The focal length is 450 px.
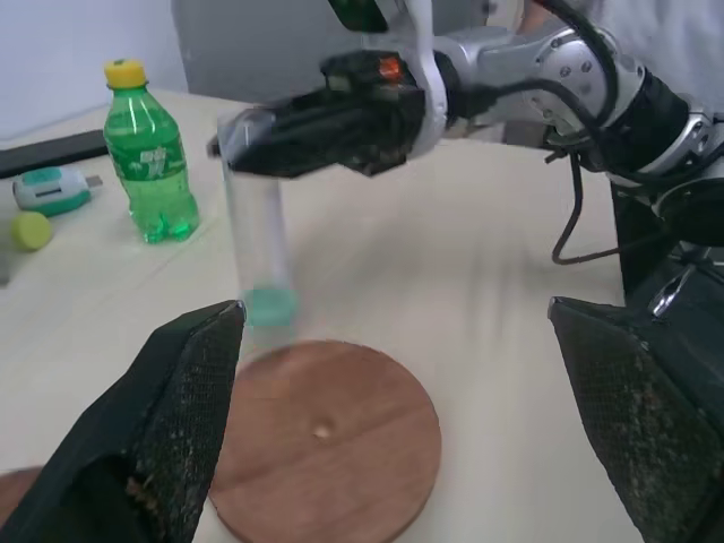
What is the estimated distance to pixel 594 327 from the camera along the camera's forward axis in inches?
3.25

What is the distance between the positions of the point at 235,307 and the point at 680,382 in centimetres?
8.1

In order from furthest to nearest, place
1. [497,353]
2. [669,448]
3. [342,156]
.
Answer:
[497,353] > [342,156] > [669,448]

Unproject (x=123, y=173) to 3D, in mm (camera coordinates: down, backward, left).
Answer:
(-85, -377, 203)

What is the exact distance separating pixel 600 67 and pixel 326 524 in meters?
0.286

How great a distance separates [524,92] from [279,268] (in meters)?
0.185

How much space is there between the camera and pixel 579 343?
0.089 meters

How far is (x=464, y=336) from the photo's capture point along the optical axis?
32.2 cm

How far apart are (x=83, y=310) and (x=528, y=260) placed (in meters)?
0.369

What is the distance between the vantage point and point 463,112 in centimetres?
26.6

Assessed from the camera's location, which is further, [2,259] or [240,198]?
[2,259]

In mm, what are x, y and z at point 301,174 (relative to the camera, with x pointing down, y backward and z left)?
(-49, -224, 30)

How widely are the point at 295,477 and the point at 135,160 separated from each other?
289mm

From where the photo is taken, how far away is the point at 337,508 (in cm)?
21.7

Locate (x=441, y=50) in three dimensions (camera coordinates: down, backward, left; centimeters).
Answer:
(-13.1, -25.9, -4.7)

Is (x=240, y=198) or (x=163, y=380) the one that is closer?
(x=163, y=380)

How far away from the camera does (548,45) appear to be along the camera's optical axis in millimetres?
252

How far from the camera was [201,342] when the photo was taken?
76 millimetres

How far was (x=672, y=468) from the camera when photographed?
6.3 centimetres

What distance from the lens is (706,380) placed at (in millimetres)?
62

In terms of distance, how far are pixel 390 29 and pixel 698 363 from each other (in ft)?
0.735

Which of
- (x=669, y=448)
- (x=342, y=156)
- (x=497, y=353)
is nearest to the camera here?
(x=669, y=448)

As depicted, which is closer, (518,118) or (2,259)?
(518,118)
